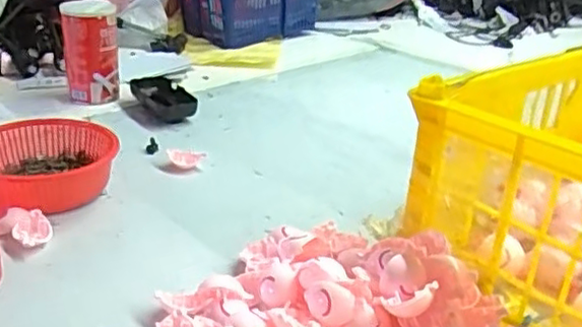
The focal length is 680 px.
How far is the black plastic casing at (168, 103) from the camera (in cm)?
83.4
